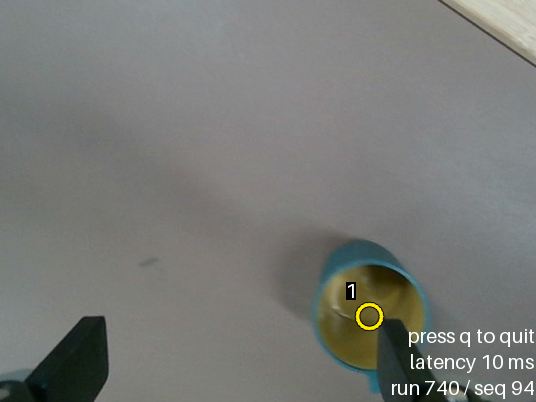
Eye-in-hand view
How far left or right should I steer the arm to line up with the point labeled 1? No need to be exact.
Right by 99 mm.
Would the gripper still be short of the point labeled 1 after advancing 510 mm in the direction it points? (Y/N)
N.
